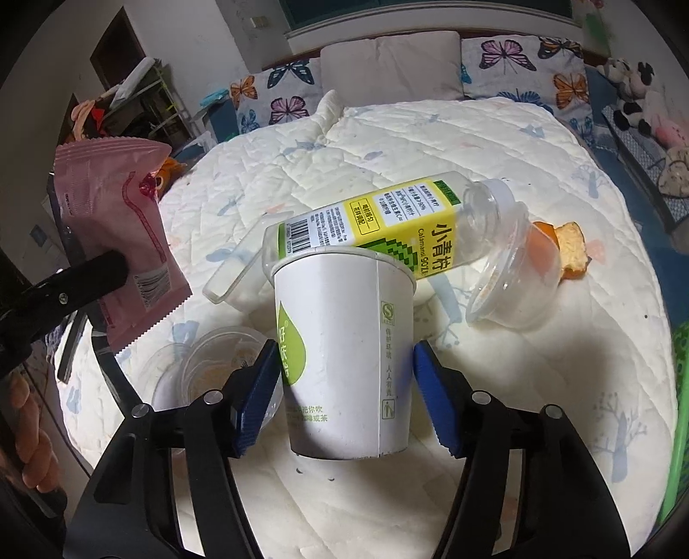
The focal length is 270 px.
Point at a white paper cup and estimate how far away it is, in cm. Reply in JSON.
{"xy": [344, 357], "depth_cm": 9.3}
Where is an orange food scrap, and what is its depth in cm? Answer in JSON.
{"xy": [563, 249], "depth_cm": 13.3}
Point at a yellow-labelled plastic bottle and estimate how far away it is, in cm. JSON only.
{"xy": [387, 223], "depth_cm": 13.6}
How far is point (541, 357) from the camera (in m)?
0.116
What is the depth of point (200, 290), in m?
0.234
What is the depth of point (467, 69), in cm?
67.1
